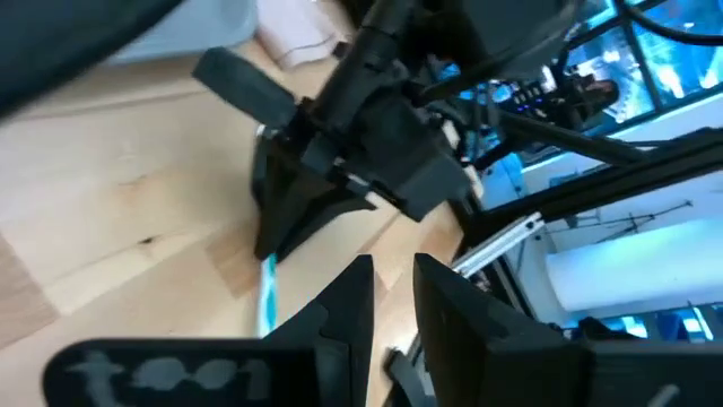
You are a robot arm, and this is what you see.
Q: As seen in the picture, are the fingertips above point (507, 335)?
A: yes
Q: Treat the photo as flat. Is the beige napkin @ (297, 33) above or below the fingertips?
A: above
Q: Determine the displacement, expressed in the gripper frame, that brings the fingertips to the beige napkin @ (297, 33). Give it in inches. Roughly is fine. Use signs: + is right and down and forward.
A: (-3, -4, +12)
